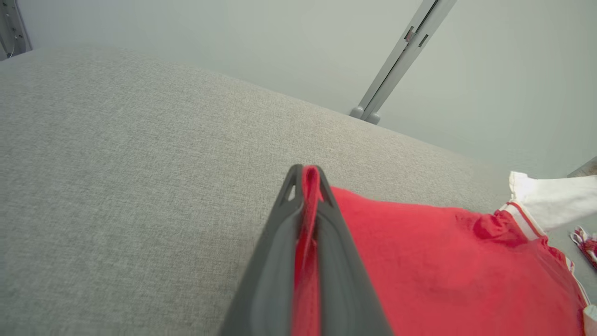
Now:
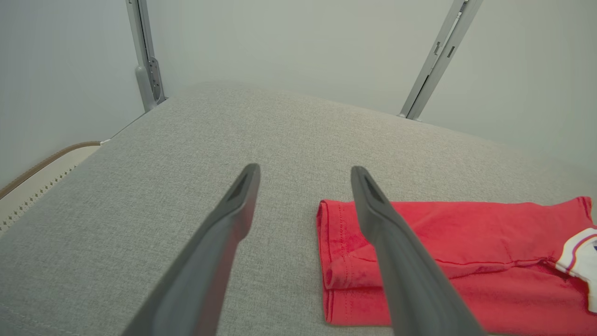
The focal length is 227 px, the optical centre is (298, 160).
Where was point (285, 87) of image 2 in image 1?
[218, 58]
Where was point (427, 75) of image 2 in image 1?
[393, 65]
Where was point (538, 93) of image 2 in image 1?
[496, 98]
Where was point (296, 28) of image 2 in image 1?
out of view
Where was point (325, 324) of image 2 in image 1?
out of view
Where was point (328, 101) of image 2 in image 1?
[274, 97]
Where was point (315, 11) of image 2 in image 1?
out of view
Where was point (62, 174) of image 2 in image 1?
out of view
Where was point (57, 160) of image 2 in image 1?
out of view
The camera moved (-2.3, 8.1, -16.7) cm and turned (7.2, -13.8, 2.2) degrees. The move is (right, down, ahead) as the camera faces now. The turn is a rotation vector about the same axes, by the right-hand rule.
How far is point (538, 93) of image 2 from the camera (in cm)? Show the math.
Match in image 1: (496, 98)
Lens distortion: too large to triangulate
Estimated depth ≈ 74.0 cm
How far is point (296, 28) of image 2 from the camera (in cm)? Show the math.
Match in image 1: out of view, so can't triangulate
Estimated depth ≈ 74.0 cm
